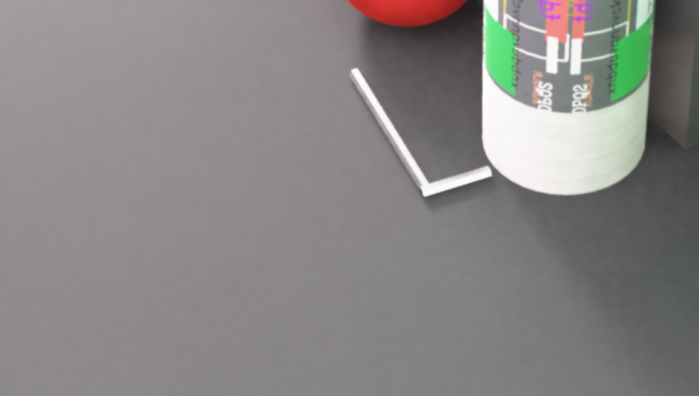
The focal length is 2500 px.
The camera depth at the hex key located at x=405, y=153 is 91.8 centimetres.
From the lens, the spot at pixel x=692, y=382 is about 83.9 centimetres away.
The distance between the lens and the spot at pixel x=329, y=371 is 84.8 centimetres.
The distance between the lens and the spot at pixel x=541, y=64 is 86.4 centimetres.
A string stretched from the spot at pixel x=206, y=233 to the hex key located at x=405, y=153 would measure 8.0 centimetres.
The picture puts the spot at pixel x=9, y=275 at a depth of 88.5 centimetres.
A straight line from the spot at pixel x=329, y=371 to the spot at pixel x=61, y=172 would be 14.1 centimetres long.
The estimated depth of the spot at pixel x=61, y=172 from the camera is 92.1 centimetres.
